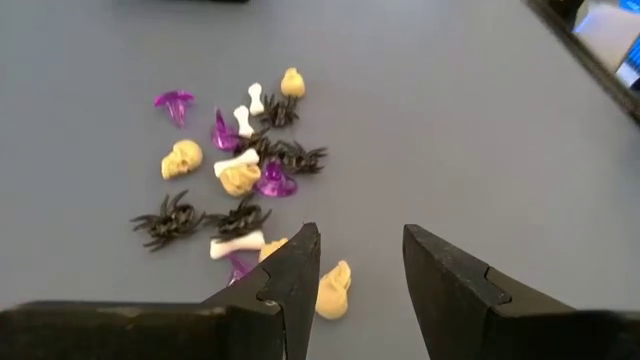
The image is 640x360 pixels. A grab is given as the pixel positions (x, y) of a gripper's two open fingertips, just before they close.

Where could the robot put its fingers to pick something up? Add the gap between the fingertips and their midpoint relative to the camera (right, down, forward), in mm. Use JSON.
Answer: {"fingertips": [[171, 143], [196, 185]], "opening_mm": 35, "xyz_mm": [-76, -11, 176]}

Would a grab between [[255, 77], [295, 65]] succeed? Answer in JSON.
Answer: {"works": false, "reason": "misses"}

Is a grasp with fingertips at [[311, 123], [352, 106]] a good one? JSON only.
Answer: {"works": false, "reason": "misses"}

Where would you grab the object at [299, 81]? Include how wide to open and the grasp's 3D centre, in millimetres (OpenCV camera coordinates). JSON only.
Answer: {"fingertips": [[265, 94], [314, 82]], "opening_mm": 36, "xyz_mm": [-22, -65, 220]}

